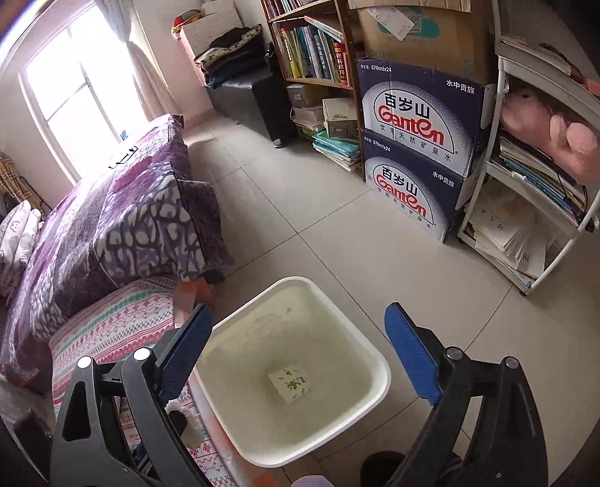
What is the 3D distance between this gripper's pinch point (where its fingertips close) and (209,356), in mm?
271

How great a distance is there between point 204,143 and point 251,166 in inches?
28.54

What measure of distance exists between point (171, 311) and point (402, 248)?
60.1 cm

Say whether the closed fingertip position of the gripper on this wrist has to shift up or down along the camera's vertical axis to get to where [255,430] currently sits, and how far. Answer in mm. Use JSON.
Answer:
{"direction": "down", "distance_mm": 245}

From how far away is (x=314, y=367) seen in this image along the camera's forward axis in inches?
17.69

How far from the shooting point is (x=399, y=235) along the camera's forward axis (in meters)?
0.652

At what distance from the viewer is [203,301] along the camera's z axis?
57.7 centimetres

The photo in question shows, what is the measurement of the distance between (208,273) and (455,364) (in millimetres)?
657

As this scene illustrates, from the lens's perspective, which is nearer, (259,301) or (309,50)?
(259,301)

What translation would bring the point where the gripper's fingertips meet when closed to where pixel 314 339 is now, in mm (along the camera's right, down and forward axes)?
(29, 162, 329)

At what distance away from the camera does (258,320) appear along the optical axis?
351mm

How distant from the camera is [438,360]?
6.4 cm

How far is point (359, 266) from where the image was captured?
62.3cm

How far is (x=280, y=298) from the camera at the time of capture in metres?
0.350

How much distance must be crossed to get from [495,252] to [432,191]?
246 millimetres

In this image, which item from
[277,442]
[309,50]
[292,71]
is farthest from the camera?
[292,71]

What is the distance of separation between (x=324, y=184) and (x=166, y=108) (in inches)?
74.28

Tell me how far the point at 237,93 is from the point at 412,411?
1.479 m

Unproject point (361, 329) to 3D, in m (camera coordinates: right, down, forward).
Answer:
(0.148, 0.203, 0.517)

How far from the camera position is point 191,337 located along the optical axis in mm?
87

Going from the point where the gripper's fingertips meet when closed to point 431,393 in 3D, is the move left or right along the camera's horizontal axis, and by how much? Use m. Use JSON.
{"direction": "right", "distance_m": 0.045}

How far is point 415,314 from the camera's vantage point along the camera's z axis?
502 mm

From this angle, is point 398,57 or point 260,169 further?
point 260,169

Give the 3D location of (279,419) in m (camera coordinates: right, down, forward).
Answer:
(-0.042, 0.352, 0.366)

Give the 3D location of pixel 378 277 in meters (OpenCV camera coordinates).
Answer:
(0.210, 0.087, 0.589)

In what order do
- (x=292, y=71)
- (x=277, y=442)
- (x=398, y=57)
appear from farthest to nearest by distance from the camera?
1. (x=292, y=71)
2. (x=398, y=57)
3. (x=277, y=442)
